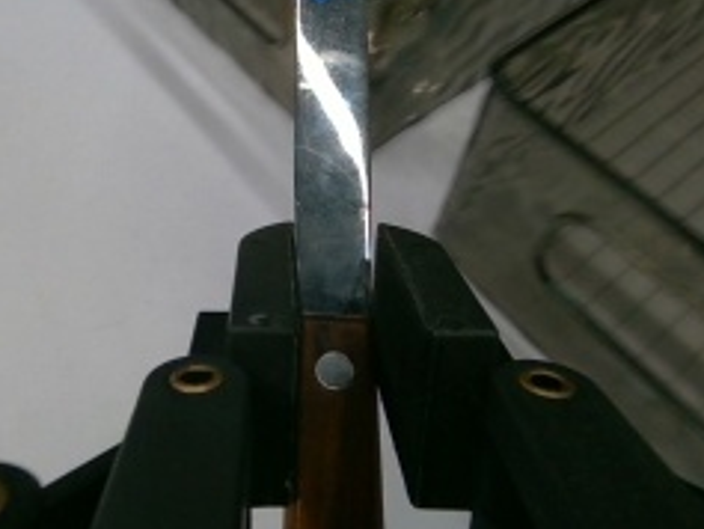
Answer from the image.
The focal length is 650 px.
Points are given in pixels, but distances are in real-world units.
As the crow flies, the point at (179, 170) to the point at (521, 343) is 5.1 in.
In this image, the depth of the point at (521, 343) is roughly 8.1 in.
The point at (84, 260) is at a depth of 8.2 in.
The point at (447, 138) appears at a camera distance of 9.5 in.
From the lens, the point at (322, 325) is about 3.5 in away.
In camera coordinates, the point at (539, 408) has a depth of 2.6 in.
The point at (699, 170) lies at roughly 9.5 in from the camera.
